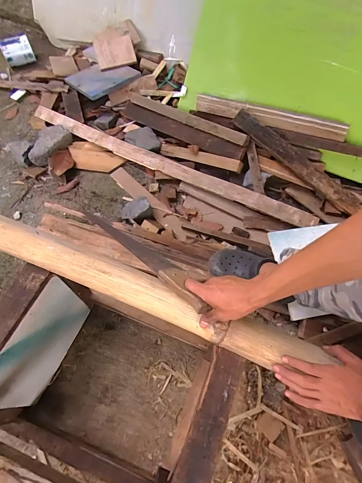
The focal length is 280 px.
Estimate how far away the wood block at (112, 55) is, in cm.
122.8
